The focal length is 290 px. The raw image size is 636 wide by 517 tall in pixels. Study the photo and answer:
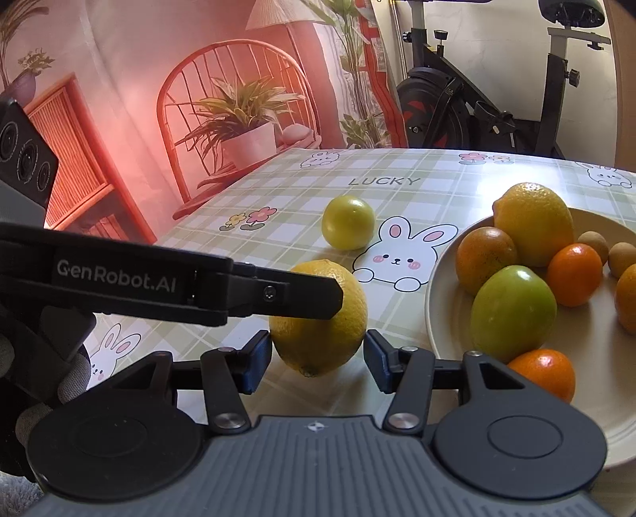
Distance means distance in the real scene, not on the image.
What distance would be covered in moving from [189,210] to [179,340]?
508 mm

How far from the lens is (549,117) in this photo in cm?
60.8

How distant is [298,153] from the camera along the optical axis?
0.588m

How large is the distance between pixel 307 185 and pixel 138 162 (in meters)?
0.417

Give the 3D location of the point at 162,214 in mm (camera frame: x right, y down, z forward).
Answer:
(-356, -111, 621)

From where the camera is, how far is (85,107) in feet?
1.375

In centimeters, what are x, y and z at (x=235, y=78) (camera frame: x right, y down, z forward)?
(-19.3, -44.3, 59.9)

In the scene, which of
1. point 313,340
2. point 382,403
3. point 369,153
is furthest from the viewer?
point 369,153

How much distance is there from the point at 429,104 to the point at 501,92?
0.363 metres

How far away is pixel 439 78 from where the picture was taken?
89.5 centimetres

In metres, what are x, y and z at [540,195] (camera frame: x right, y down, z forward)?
(0.144, -0.043, 0.146)

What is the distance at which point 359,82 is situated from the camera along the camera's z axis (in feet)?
2.922

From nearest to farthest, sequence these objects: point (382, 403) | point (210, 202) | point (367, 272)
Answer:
point (382, 403), point (367, 272), point (210, 202)

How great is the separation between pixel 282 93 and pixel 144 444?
0.788 meters

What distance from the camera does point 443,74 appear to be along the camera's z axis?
875 mm

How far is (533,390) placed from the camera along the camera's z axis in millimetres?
56

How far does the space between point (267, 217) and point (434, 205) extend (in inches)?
7.85

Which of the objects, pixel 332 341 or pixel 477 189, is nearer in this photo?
pixel 332 341

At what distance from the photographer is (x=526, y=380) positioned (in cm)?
6.2

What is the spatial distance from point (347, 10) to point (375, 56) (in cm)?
22.9

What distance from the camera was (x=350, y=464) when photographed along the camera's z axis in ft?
0.147

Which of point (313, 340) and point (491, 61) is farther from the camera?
point (491, 61)

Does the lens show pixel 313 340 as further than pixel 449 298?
No
